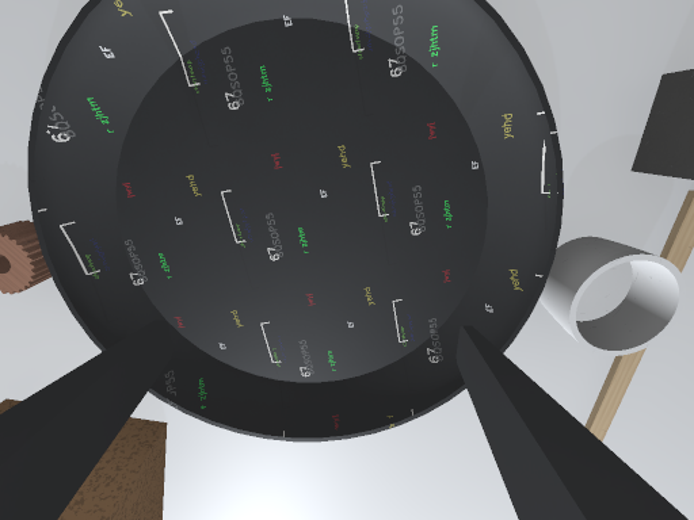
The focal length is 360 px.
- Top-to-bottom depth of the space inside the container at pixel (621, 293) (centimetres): 2.0
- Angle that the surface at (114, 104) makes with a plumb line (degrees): 59
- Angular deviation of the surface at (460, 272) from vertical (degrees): 90
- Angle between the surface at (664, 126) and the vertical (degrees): 0
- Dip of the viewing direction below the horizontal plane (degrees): 70
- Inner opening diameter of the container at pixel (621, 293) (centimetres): 3.4
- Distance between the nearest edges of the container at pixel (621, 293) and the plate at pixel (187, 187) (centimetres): 0.5
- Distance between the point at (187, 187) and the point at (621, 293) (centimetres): 17.1
